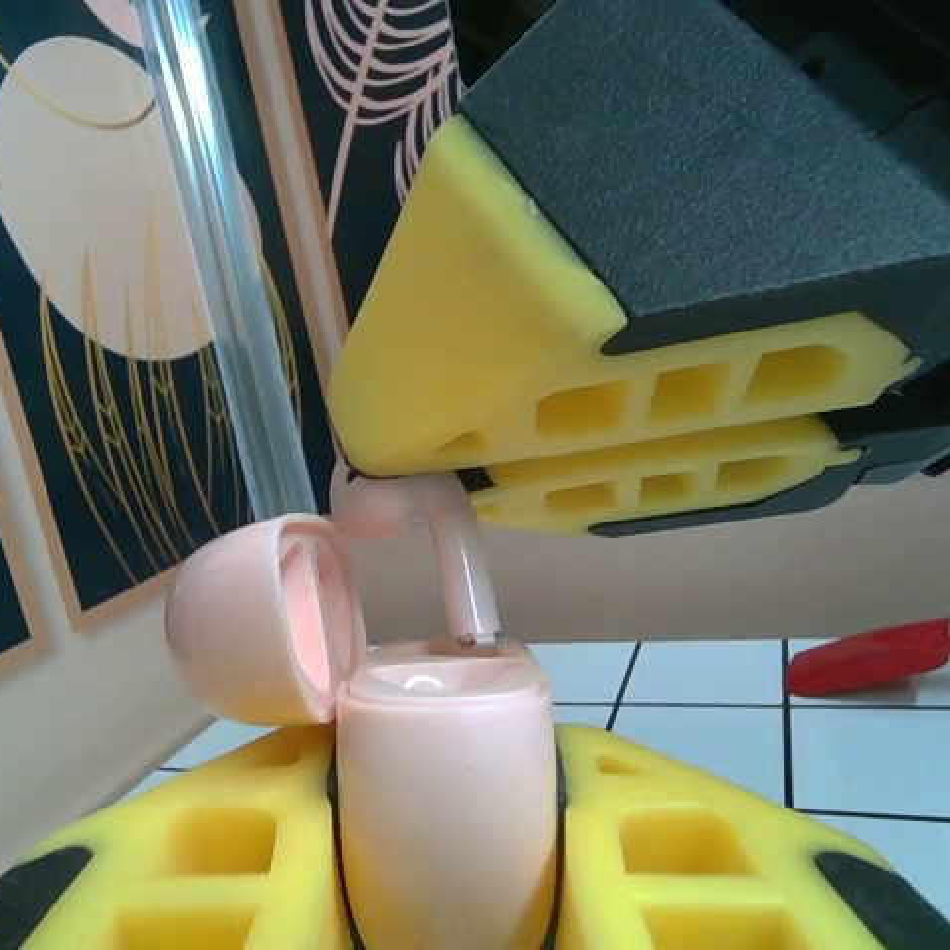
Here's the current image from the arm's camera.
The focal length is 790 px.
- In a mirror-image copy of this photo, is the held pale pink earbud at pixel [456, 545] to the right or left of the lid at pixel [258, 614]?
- left
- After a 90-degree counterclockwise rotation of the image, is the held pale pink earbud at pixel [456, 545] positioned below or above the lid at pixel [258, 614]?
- above
